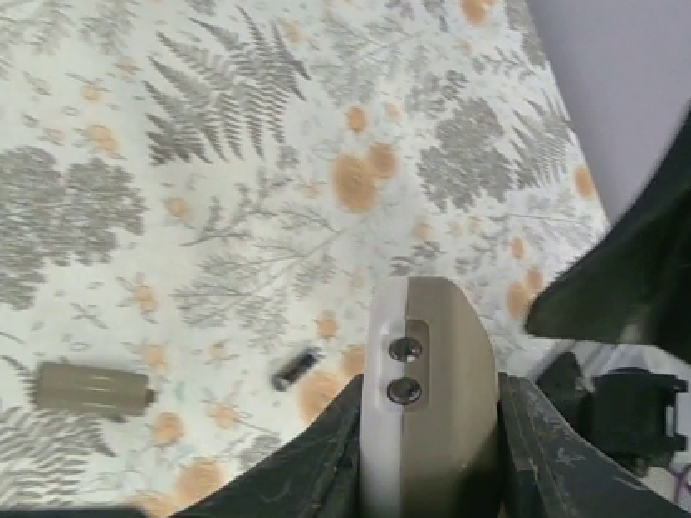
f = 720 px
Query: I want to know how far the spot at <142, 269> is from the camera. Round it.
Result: Approx. 17 inches
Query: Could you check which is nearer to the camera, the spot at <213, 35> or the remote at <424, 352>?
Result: The remote at <424, 352>
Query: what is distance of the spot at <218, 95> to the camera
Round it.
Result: Approx. 20 inches
